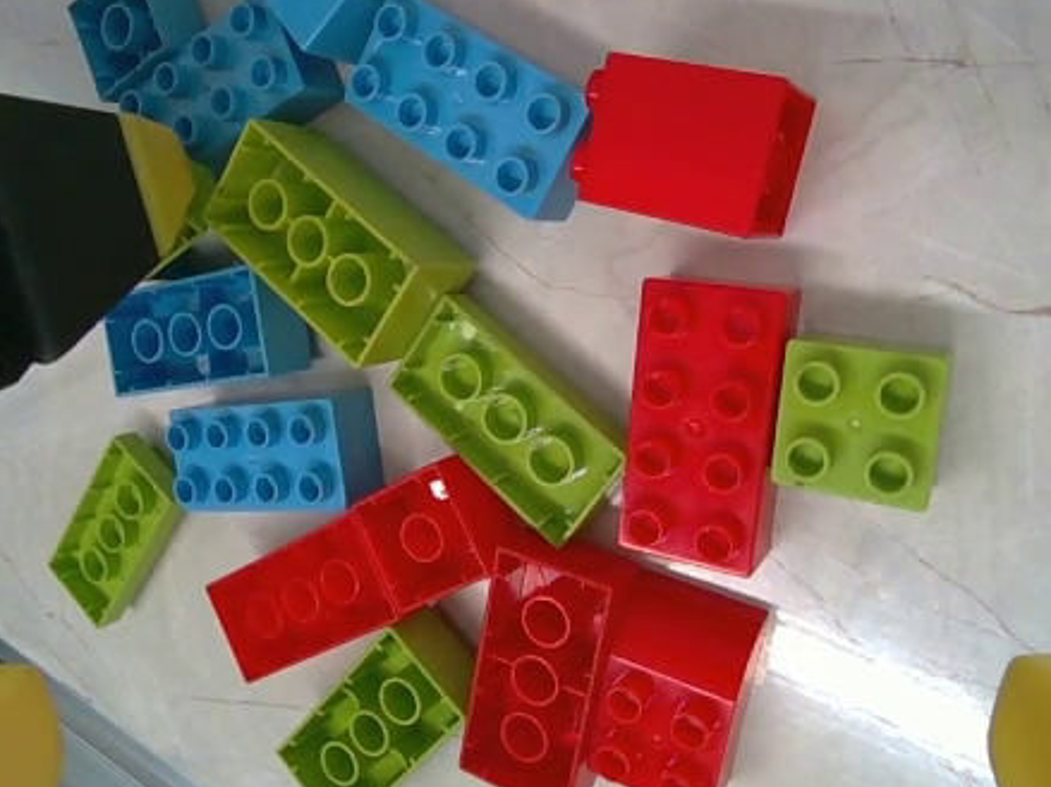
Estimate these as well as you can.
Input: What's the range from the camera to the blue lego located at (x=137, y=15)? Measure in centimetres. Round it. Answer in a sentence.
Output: In this image, the depth of the blue lego located at (x=137, y=15) is roughly 27 cm.
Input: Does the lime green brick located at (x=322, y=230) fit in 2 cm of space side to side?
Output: no
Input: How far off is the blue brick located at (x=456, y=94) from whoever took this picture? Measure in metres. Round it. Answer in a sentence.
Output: The blue brick located at (x=456, y=94) has a depth from the camera of 0.23 m.
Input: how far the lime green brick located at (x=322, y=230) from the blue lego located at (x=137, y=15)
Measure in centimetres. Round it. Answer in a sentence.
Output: The vector from the lime green brick located at (x=322, y=230) to the blue lego located at (x=137, y=15) has a length of 10 cm.
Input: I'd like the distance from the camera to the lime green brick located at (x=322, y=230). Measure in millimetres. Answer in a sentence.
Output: From the viewpoint of this photo, the lime green brick located at (x=322, y=230) is 232 mm away.
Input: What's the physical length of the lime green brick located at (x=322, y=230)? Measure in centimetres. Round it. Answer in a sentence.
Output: In real life, the lime green brick located at (x=322, y=230) is about 7 cm long.
